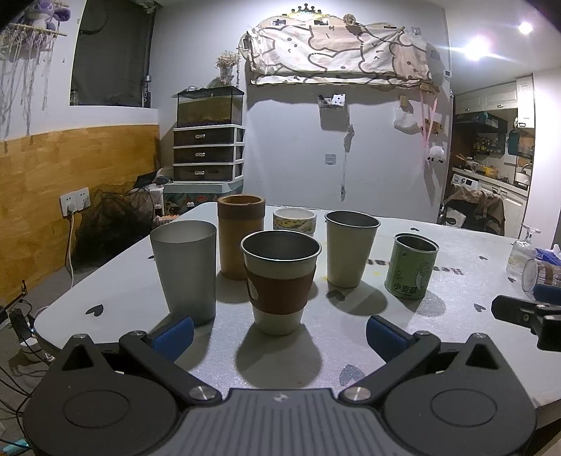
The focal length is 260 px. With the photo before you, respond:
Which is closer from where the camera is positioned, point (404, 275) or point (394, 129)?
point (404, 275)

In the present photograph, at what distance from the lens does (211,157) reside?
3.795 ft

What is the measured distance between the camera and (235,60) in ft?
3.447

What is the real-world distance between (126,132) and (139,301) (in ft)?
3.858

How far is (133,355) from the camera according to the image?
2.97 inches

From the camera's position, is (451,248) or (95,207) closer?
(451,248)

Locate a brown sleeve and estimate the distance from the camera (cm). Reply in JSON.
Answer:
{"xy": [279, 282], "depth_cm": 25.3}

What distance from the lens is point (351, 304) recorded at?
35.4cm

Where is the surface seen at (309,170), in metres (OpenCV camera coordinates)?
(0.152, -0.454, 1.330)

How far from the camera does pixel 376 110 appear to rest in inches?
44.34

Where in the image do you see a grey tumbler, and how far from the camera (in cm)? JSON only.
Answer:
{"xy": [185, 270], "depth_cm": 25.9}

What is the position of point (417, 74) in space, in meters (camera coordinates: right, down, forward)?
(0.691, -0.920, 0.949)

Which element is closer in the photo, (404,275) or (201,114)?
(404,275)

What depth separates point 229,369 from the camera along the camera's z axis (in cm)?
24.1

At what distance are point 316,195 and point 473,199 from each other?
3.017 ft

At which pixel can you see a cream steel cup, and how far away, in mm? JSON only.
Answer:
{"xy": [350, 247], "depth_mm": 358}

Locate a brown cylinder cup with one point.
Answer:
[241, 236]

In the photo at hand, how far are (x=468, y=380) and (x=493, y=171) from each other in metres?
3.308

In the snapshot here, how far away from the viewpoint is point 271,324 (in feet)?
0.930

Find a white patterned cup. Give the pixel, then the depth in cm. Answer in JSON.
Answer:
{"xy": [294, 220], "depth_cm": 36.2}

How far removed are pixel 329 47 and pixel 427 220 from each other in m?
1.085

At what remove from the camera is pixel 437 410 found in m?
0.047

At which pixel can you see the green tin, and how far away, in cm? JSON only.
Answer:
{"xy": [413, 266], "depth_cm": 34.3}
